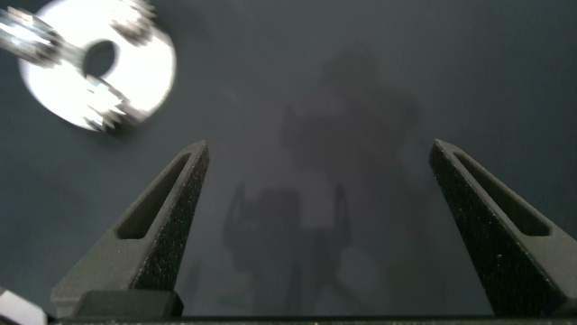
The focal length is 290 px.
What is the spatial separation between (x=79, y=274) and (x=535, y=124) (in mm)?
416

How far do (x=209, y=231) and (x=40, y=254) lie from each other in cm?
16.9

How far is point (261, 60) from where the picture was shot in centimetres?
31.4

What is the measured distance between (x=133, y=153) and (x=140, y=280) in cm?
26.7

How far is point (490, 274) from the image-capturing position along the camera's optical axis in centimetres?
8.7

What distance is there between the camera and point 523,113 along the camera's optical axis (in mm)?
324

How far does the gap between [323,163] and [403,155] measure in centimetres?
8.7

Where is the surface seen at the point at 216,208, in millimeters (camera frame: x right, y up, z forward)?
(-78, -47, 301)

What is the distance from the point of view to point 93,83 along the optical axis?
298mm

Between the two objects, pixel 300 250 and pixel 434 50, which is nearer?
pixel 300 250

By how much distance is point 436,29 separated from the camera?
0.33 m

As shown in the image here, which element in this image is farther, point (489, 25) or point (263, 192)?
point (489, 25)

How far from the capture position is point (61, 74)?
29.4cm

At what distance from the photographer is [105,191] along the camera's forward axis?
0.30m

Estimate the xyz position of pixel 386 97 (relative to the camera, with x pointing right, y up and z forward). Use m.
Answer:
(0.102, 0.072, 0.318)

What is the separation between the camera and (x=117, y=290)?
0.06 metres

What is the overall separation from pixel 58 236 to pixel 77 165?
0.238 ft

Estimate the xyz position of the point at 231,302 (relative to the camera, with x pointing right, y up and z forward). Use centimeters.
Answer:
(-6.2, -14.1, 29.5)

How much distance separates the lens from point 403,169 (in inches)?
12.33

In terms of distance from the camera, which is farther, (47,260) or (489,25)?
(489,25)

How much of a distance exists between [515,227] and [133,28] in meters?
0.33
